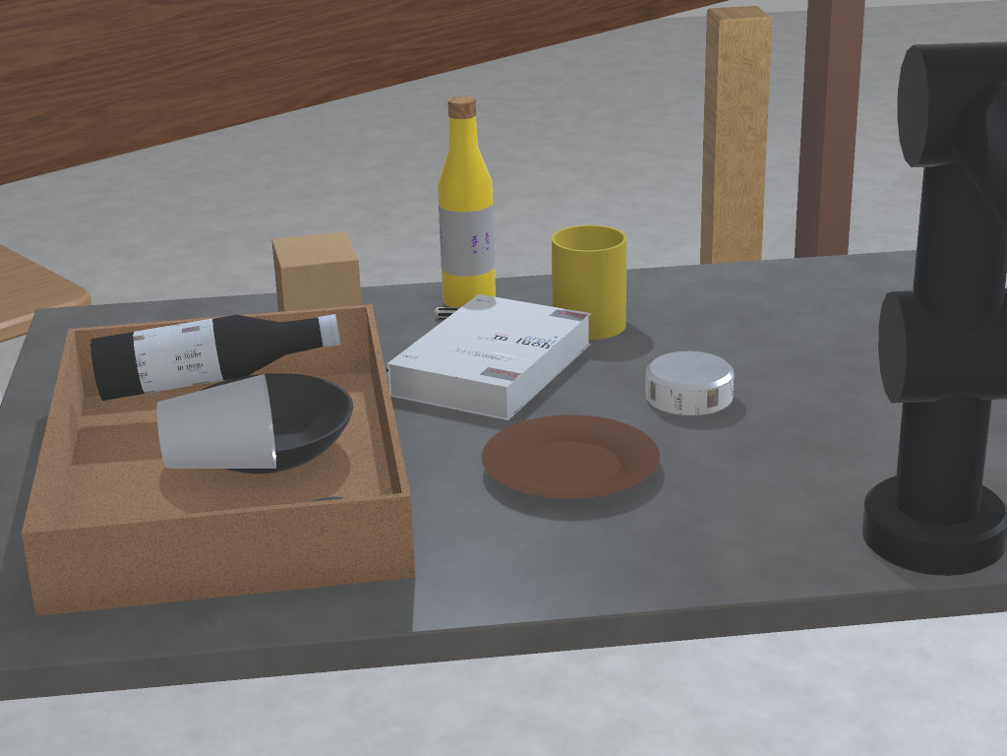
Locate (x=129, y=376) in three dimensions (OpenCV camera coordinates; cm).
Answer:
(-35.1, -0.1, 153.2)

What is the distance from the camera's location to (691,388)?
155.2 centimetres

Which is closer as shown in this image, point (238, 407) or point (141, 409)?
point (238, 407)

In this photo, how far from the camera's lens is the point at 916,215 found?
13.333 feet

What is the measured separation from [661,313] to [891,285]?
0.27 m

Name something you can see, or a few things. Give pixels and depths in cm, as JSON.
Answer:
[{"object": "bottle", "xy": [465, 212], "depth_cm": 177.3}, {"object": "cup", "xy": [218, 427], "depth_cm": 135.7}]

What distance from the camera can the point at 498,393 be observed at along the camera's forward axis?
156.7 centimetres

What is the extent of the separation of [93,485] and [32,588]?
0.21 metres

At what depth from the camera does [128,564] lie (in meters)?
1.28

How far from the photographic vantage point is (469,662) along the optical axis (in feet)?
7.84

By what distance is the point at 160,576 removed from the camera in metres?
1.29

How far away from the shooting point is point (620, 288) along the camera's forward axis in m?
1.73

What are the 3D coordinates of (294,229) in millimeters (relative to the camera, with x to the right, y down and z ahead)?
(-522, -370, 4084)

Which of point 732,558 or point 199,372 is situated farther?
point 199,372

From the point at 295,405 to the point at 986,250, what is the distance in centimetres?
67.1

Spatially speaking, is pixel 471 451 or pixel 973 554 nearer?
pixel 973 554

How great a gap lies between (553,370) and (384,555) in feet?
1.32

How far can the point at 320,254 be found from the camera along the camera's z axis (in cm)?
171.2
